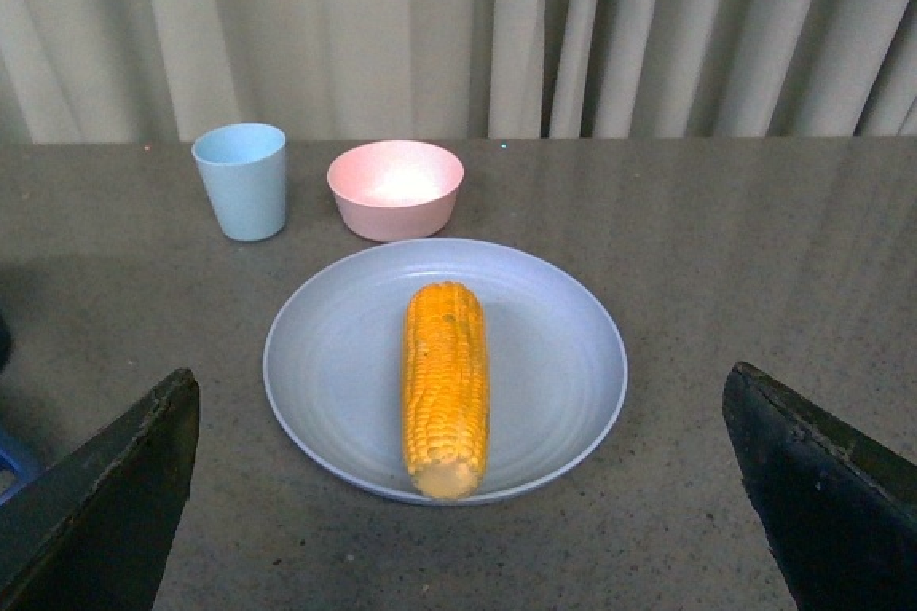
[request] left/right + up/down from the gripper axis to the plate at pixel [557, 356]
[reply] right 0.090 metres; down 0.205 metres
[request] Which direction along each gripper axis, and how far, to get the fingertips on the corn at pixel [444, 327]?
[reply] right 0.013 metres; down 0.162 metres; forward 0.223 metres
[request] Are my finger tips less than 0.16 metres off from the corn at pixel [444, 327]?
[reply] no
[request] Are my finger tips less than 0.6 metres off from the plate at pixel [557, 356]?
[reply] yes
